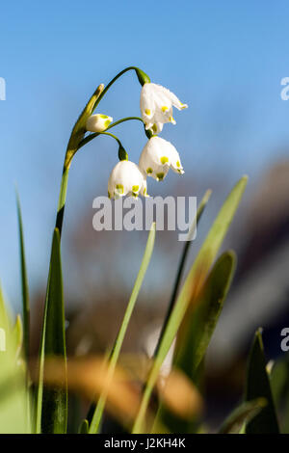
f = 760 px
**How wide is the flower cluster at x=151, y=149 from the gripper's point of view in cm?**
3.8

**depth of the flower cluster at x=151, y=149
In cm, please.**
30.4

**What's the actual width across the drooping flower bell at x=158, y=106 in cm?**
1.9

